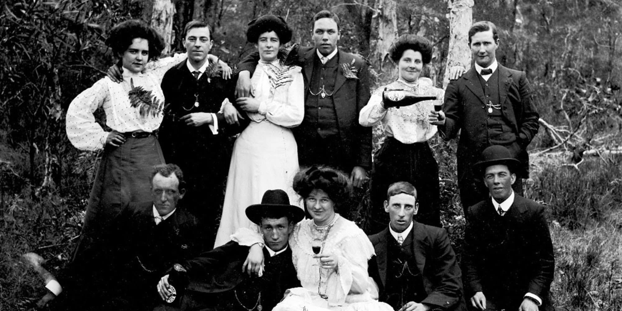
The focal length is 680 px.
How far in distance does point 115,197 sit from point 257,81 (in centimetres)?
141

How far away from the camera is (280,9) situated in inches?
457

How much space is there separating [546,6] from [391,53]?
7.90m

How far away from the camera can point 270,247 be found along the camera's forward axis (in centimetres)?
484

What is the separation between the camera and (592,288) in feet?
19.6

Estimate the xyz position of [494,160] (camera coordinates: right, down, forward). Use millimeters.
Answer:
(1318, 37, 4883)

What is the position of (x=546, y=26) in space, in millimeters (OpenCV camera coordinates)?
(4195, -2293, 12109)

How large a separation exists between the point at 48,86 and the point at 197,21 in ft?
9.73

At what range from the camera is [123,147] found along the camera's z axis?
5199mm

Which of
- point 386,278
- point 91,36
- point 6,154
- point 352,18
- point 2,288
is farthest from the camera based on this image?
point 352,18

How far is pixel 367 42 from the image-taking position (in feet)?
40.3

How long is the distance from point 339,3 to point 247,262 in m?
8.55

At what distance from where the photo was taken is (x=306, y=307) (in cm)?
441

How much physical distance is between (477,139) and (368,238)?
4.14 feet

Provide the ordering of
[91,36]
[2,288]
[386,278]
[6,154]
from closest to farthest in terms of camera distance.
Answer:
1. [386,278]
2. [2,288]
3. [91,36]
4. [6,154]

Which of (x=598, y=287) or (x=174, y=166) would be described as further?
(x=598, y=287)

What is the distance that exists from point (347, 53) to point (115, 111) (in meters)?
1.89

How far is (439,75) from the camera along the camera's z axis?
11.0 metres

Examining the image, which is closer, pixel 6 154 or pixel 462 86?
pixel 462 86

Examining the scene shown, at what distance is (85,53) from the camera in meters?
8.03

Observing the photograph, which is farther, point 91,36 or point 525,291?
point 91,36

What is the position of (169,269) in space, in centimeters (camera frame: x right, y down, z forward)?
(-97, 79, 469)

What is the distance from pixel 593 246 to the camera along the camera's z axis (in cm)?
671
